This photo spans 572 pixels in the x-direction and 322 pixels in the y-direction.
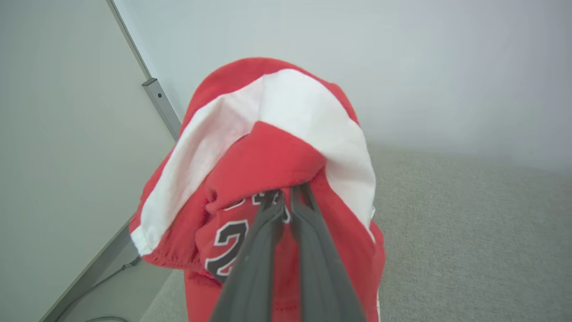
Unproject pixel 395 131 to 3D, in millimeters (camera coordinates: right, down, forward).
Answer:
(251, -52, 493)

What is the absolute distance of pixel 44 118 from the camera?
0.423 metres

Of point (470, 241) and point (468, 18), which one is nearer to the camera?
point (470, 241)

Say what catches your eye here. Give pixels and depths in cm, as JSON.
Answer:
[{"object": "metal strip", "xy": [156, 96], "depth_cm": 63.8}]

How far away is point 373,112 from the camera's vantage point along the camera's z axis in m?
0.480

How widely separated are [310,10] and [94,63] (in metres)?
0.499

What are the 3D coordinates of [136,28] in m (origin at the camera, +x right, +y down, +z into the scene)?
(-0.389, -0.332, 0.557)

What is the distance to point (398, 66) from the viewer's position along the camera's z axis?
40.0 centimetres

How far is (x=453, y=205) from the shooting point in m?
0.244

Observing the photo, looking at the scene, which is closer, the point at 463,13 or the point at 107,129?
the point at 463,13

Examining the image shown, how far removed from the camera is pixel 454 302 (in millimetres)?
178

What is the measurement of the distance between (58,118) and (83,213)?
23.7 centimetres

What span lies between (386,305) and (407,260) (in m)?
0.048

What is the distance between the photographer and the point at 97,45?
0.487 metres

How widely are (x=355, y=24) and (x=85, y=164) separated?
0.666 meters

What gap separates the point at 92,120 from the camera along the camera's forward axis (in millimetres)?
508

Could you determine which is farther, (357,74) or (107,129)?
(107,129)

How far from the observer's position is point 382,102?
1.501 feet
